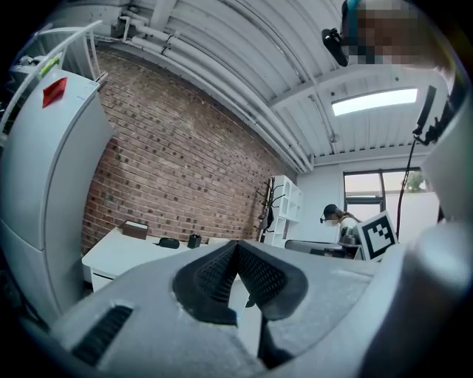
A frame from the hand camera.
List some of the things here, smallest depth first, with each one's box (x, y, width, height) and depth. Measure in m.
1. black pouch: [155, 238, 25, 11]; 0.733 m
2. white cube shelf: [264, 233, 22, 15]; 1.500 m
3. white metal rack: [264, 176, 39, 71]; 1.721 m
4. white cube shelf: [273, 176, 30, 45]; 1.751 m

